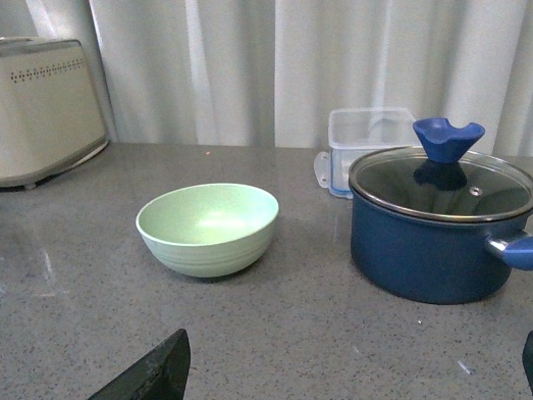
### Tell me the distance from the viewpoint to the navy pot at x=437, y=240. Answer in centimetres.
32.1 cm.

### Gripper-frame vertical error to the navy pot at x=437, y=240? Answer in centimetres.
8.5 cm down.

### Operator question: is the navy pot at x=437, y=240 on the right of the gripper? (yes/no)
Yes.

